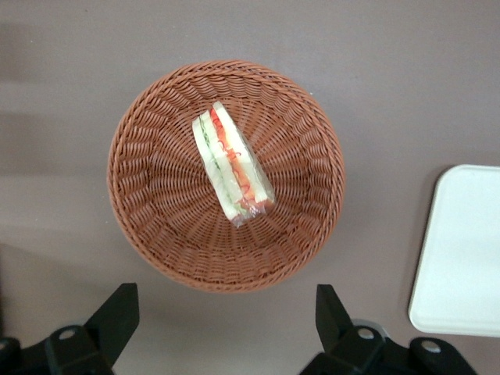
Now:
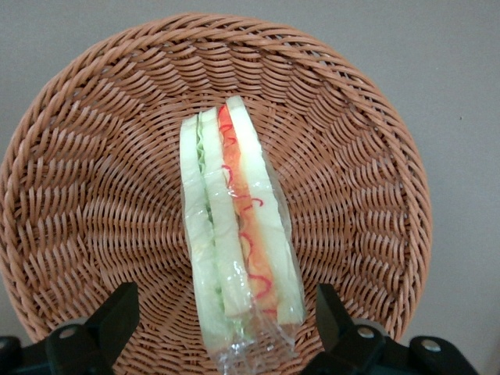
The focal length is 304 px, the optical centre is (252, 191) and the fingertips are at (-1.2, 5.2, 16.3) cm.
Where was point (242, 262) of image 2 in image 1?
[236, 181]
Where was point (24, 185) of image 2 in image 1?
[120, 177]
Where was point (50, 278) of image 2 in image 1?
[143, 226]
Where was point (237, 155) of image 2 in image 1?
[223, 133]
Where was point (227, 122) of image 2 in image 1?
[215, 117]
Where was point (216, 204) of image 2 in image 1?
[218, 159]
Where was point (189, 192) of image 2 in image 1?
[205, 158]
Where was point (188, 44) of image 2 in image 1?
[185, 81]
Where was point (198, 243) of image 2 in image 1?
[214, 178]
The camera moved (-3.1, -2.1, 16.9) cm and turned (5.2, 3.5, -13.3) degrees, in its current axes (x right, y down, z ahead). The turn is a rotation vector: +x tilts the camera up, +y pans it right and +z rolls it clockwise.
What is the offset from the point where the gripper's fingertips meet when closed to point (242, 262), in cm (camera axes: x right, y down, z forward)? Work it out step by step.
In image 1: (236, 181)
Lens distortion: small
Corrected for the turn = (236, 181) rotated by (-5.2, -3.5, 13.3) degrees = (217, 203)
Shift in y = 203 - 262 = -59 px
Pixels from centre = 203 - 191 = 12 px
Depth = (focal length * move down - pixels from centre * move ahead) / shift = (304 * (-2.1) - 12 * 16.9) / (-59) = (-638.4 - 202.8) / (-59) = -841.2 / (-59) = 14.3 cm
Right of the camera = (x - centre x) * depth / focal length = (242 - 252) * 14.3 / 304 = -0.5 cm
Down from the camera = (y - centre y) * depth / focal length = (262 - 191) * 14.3 / 304 = 3.3 cm
Offset = (right, down, depth) - fingertips = (-0.5, 3.3, 14.3) - (-1.2, 5.2, 16.3) = (0.7, -1.9, -2.0) cm
If I closed now, would that point be between the fingertips? no
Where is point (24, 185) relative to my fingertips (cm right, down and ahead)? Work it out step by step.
In image 1: (120, 177)
Lens distortion: small
Corrected for the turn = (120, 177) rotated by (-5.2, -3.5, 13.3) degrees = (102, 171)
Shift in x = 102 - 24 = 78 px
Pixels from centre = 102 - 252 = -150 px
Depth = (focal length * move right - pixels from centre * move ahead) / shift = (304 * (-3.1) - (-150) * 16.9) / 78 = (-942.4 - (-2535)) / 78 = 1592.6 / 78 = 20.4 cm
Right of the camera = (x - centre x) * depth / focal length = (24 - 252) * 20.4 / 304 = -15.3 cm
Down from the camera = (y - centre y) * depth / focal length = (185 - 191) * 20.4 / 304 = -0.4 cm
Offset = (right, down, depth) - fingertips = (-15.3, -0.4, 20.4) - (-1.2, 5.2, 16.3) = (-14.1, -5.6, 4.1) cm
If I closed now, would that point be between the fingertips? no
